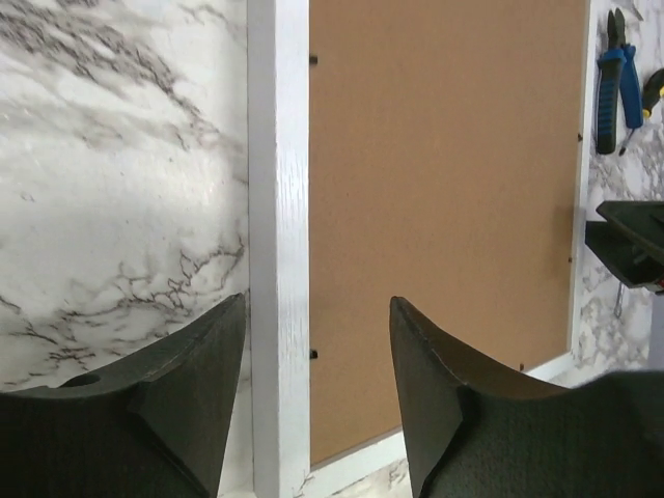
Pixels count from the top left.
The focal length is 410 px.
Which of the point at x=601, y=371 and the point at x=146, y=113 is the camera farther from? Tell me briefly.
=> It's the point at x=601, y=371.
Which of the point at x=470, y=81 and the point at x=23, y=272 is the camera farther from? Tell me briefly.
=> It's the point at x=470, y=81.
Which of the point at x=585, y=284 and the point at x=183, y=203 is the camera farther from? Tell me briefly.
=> It's the point at x=585, y=284.
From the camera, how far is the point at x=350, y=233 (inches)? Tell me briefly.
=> It's about 8.4 in away.
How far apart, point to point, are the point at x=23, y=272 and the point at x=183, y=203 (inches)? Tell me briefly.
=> About 2.5 in apart.
